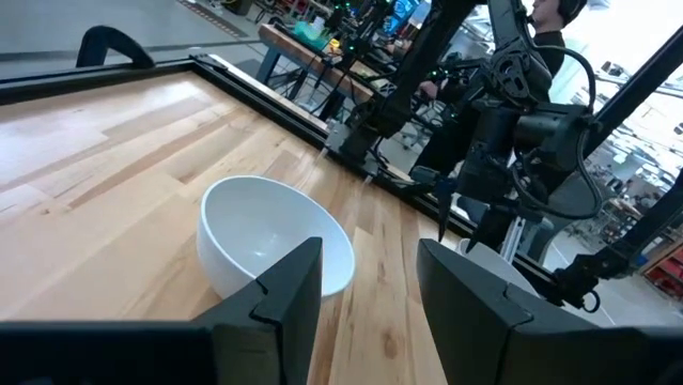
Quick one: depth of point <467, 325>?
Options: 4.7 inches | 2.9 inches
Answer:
2.9 inches
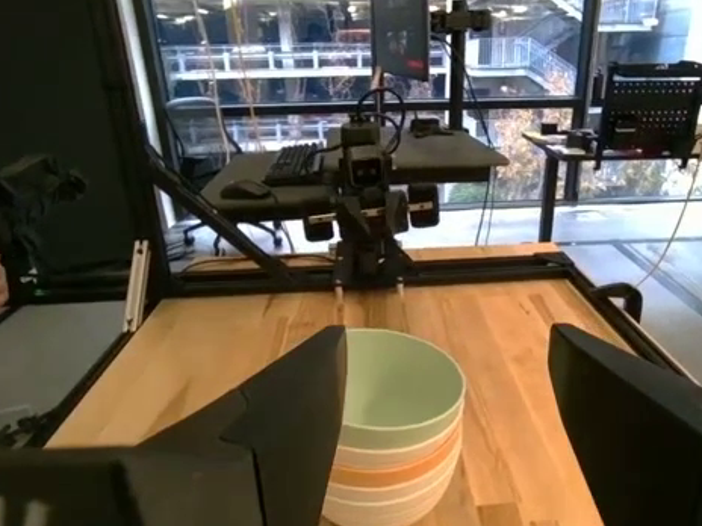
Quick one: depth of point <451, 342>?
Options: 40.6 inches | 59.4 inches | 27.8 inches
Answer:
27.8 inches
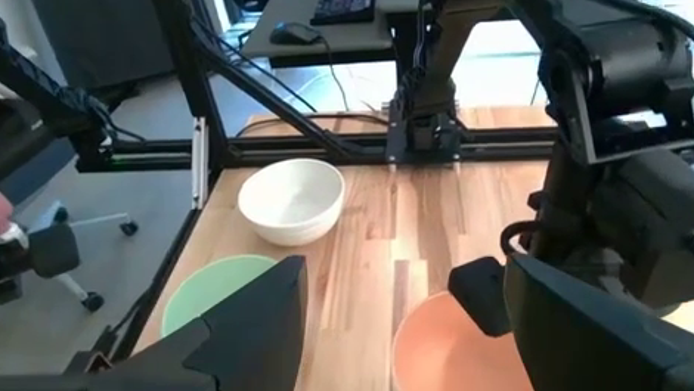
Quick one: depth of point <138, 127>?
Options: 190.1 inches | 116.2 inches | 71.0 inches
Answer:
116.2 inches
